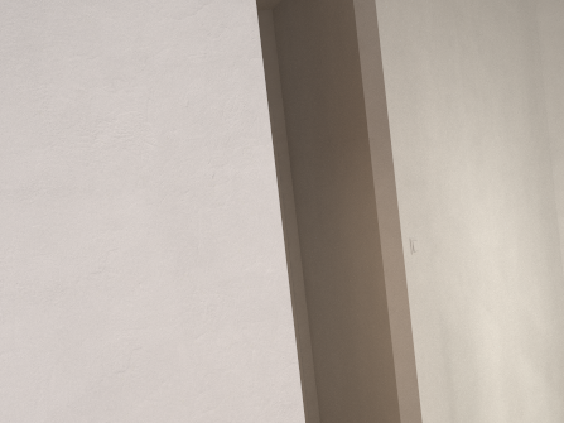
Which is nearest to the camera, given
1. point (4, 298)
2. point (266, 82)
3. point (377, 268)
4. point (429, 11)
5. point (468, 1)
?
point (4, 298)

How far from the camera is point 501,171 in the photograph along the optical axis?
6332 mm

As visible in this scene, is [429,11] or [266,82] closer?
[429,11]

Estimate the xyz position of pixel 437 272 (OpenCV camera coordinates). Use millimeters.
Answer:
(753, 296, 5460)

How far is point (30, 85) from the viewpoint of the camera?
73.6 inches

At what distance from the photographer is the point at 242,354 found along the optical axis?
194 centimetres

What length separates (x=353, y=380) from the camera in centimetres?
589

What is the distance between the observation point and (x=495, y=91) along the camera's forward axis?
6364 millimetres

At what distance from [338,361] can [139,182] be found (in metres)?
4.36

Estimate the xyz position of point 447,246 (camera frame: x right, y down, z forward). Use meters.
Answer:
(0.82, 0.18, 5.59)

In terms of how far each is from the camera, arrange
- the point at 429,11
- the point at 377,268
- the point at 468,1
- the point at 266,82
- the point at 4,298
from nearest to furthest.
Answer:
the point at 4,298 → the point at 377,268 → the point at 429,11 → the point at 468,1 → the point at 266,82

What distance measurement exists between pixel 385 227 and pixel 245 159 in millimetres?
3303

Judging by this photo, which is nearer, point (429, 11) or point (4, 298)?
point (4, 298)

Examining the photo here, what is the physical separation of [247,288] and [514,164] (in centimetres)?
479

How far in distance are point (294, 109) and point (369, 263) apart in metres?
1.37

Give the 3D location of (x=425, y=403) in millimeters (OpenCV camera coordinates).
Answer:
(672, 897, 5209)

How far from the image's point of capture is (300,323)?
6680 millimetres

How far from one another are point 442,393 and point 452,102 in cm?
150

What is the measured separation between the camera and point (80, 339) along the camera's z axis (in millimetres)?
1874

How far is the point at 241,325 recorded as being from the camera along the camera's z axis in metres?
1.94

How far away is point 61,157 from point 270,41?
4.91m

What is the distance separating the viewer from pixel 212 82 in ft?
6.37

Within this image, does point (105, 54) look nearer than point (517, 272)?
Yes
